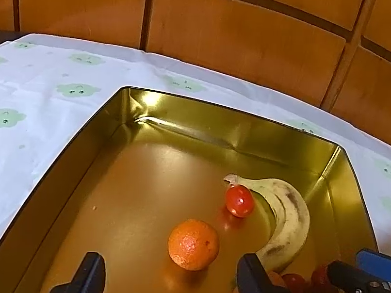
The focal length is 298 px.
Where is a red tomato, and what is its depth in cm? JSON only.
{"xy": [239, 201], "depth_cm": 26.1}
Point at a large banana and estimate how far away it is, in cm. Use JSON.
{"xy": [289, 225], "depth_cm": 24.4}
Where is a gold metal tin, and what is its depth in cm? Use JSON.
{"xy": [56, 201], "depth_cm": 24.0}
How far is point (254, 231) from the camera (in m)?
0.27
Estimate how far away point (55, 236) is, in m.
0.23
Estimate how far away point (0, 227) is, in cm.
23.3
